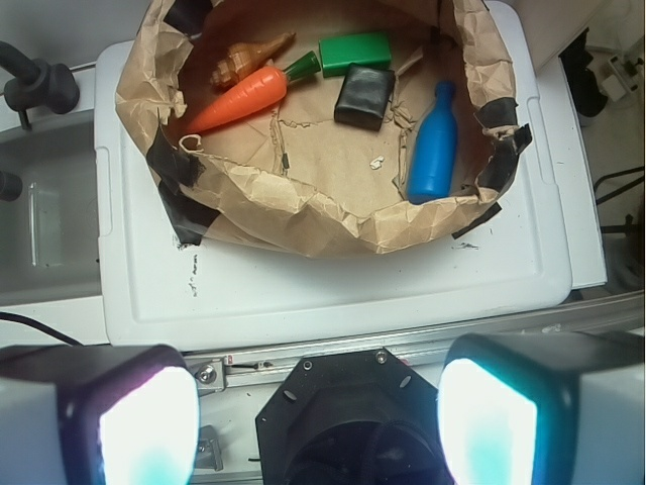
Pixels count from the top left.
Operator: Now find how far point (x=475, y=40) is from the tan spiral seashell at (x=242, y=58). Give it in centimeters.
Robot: 17.8 centimetres
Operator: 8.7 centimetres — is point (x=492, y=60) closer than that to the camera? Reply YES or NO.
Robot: NO
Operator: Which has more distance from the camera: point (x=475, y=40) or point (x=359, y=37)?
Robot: point (x=359, y=37)
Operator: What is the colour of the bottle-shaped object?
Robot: Blue
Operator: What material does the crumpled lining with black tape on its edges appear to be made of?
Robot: Brown paper
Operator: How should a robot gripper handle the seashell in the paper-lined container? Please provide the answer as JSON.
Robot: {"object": "seashell", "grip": "gentle but secure", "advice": "Close the fingers slowly around the widest part of the body and avoid pressing on the narrow tip."}
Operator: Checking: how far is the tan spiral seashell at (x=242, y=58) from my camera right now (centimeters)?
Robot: 27.1 centimetres
